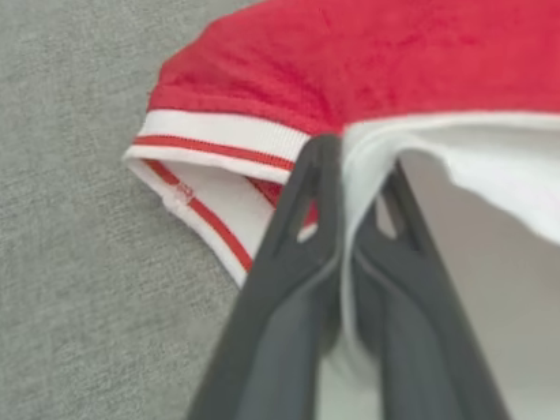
Q: Is the point at (27, 53) or the point at (2, 198) the nearer one? Answer in a sentence.
A: In the comparison between the point at (27, 53) and the point at (2, 198), the closer to the camera is the point at (2, 198).
Q: Is it the point at (168, 351) or the point at (544, 6) that's closer to the camera? Answer in a sentence.
A: Comparing how far the point at (168, 351) and the point at (544, 6) are from the camera, the nearer is the point at (168, 351).
Q: Estimate depth: the point at (319, 66). I need it in metres. Roughly is fine. Answer in a sentence.
A: The camera is separated from the point at (319, 66) by 0.20m.
Q: Figure out whether the point at (170, 36) or the point at (175, 370) is nearer the camera. Answer in a sentence.
A: The nearer to the camera, of the point at (175, 370) and the point at (170, 36), is the point at (175, 370).
Q: Estimate how far the point at (319, 66) lies from the point at (27, 53) in the physical scene. I need it in metres. Roughly is fine. Answer in a sentence.
A: The segment joining the point at (27, 53) and the point at (319, 66) has a length of 0.13m.
